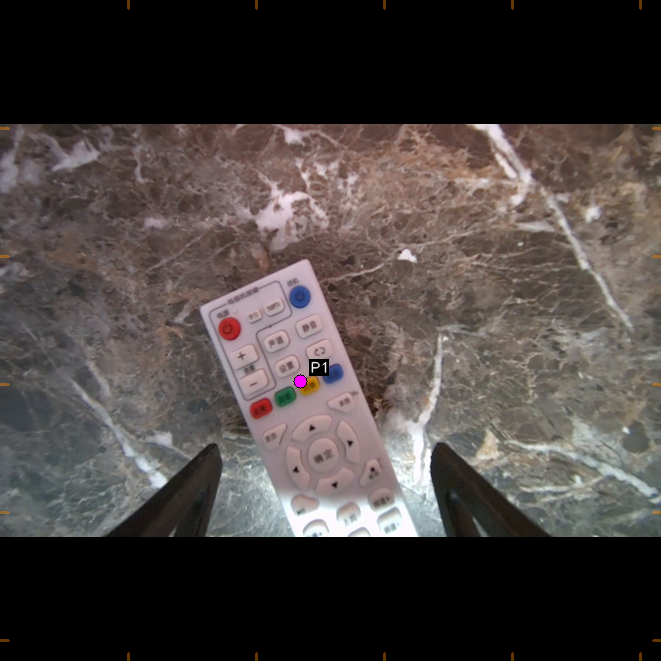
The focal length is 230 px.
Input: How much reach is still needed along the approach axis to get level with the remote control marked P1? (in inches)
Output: 0.6 in.
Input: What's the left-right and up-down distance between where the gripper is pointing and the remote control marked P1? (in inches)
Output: Left by 0.3 in, up by 0.9 in.
